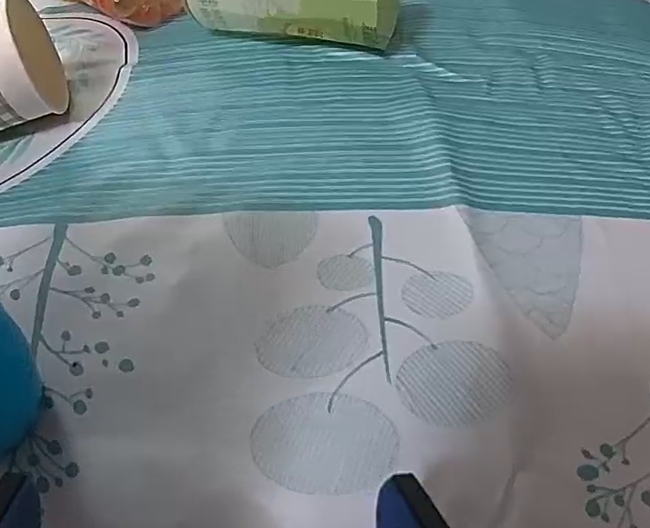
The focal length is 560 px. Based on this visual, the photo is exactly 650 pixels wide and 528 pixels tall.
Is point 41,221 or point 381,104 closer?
point 41,221

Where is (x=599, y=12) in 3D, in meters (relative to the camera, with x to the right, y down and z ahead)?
(0.199, -0.177, 0.327)

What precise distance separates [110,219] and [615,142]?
237mm

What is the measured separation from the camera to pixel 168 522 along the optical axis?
14.5cm

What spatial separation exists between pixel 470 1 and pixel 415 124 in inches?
5.62

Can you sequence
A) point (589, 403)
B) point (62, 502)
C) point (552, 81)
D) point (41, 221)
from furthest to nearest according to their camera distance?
1. point (552, 81)
2. point (41, 221)
3. point (589, 403)
4. point (62, 502)

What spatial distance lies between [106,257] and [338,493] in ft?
0.41

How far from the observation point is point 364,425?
164 mm

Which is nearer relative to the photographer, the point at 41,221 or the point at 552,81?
the point at 41,221

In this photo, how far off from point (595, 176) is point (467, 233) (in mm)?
77

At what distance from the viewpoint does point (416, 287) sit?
0.19 meters

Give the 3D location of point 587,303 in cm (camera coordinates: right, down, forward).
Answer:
(9.8, 1.1, 18.9)

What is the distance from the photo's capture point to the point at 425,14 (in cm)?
30.9

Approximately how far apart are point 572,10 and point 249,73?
0.23m

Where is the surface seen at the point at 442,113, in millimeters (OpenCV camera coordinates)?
(56, -70, 250)

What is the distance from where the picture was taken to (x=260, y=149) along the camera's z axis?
23.8cm

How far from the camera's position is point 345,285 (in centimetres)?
19.5

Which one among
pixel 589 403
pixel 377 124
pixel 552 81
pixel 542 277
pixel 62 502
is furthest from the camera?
pixel 552 81

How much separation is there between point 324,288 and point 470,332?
53mm

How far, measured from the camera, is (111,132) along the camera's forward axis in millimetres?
252

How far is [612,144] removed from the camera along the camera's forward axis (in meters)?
0.24

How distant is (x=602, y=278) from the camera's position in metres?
0.20

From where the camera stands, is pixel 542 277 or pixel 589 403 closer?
pixel 589 403
